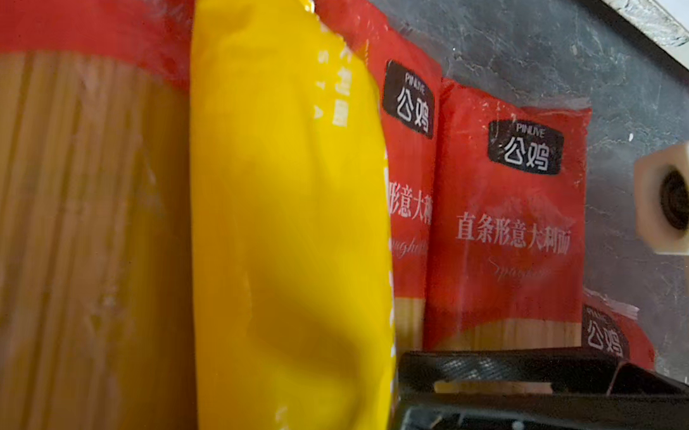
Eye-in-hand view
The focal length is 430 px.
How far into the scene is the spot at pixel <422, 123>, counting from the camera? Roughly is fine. Roughly 18 cm from the viewpoint.
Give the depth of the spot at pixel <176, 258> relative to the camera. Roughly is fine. Around 10 cm.
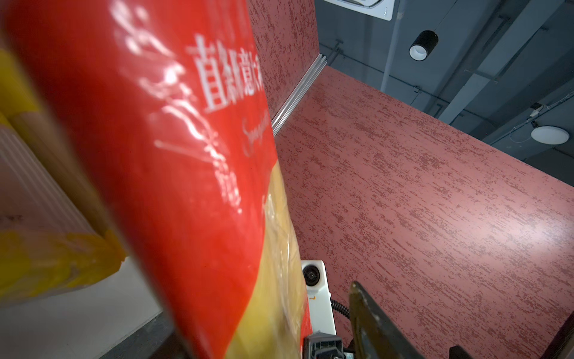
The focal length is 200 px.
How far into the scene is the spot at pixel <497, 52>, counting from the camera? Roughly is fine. Roughly 176 cm from the viewpoint.
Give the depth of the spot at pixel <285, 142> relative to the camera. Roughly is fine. Around 85 cm.
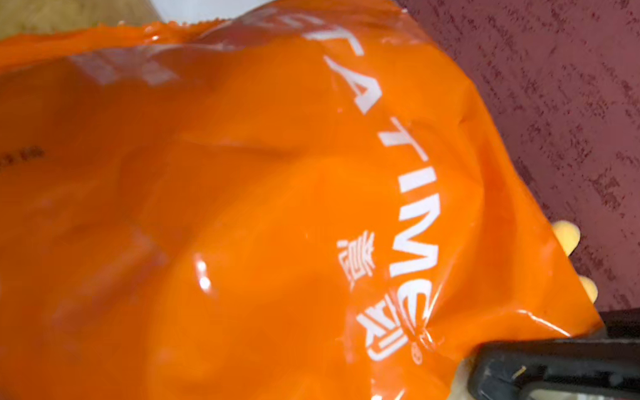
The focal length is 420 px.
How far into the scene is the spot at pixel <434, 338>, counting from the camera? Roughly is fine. Roughly 10 cm from the viewpoint.
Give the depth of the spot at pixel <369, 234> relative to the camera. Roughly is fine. Around 10 cm.
